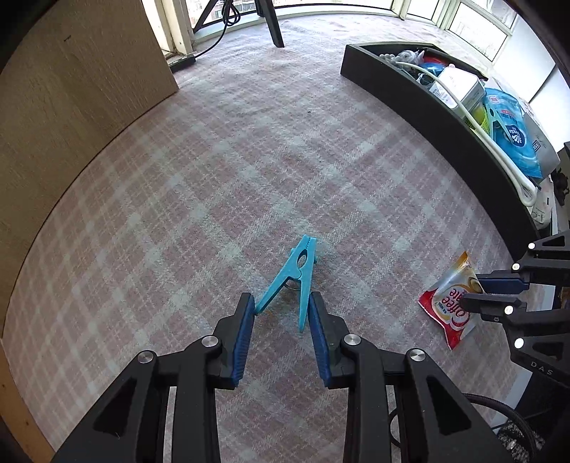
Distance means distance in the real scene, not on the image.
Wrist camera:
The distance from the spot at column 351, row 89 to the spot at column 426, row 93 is 0.090 m.
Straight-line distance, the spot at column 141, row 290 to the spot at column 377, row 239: 0.181 m.
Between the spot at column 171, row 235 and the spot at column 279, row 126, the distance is 0.131 m.
